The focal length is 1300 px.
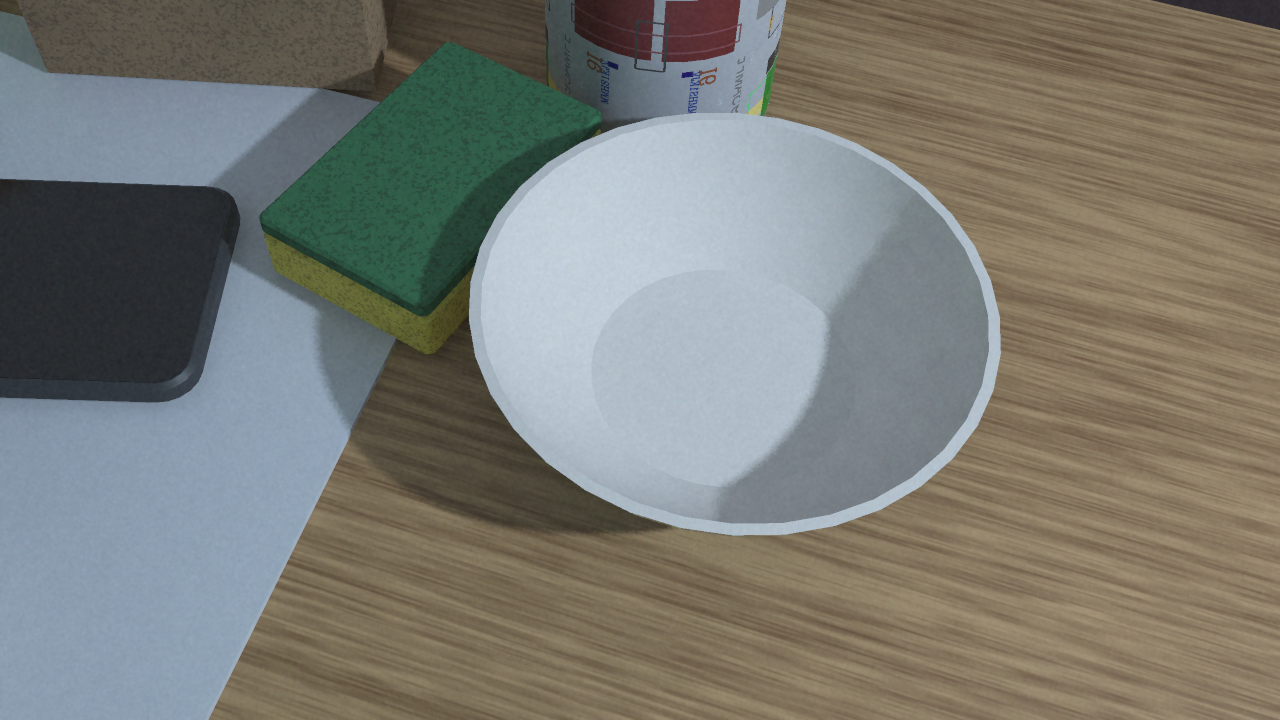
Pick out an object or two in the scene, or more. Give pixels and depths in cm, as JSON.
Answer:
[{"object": "bowl", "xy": [734, 324], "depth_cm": 37.2}]

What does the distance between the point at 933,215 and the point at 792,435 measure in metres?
0.072

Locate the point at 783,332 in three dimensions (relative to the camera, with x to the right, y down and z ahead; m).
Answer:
(0.041, -0.008, 0.371)

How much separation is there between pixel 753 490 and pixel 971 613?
6.3 cm

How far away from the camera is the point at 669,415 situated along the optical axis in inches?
13.90

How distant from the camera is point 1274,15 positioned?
61.4cm

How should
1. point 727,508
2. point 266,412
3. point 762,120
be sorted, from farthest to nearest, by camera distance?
point 762,120 → point 266,412 → point 727,508

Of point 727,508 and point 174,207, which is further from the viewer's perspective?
point 174,207

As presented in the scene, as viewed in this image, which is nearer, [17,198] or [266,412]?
[266,412]

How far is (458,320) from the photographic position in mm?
366

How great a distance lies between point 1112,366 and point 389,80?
0.804 feet

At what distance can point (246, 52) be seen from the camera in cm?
41.1

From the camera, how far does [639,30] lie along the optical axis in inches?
14.40

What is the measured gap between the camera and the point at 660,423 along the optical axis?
13.84 inches

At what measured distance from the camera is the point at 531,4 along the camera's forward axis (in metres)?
0.455

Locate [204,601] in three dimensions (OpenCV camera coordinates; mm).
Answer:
(-107, 59, 318)

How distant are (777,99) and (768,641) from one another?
19.3 centimetres

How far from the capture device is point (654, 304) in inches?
14.77
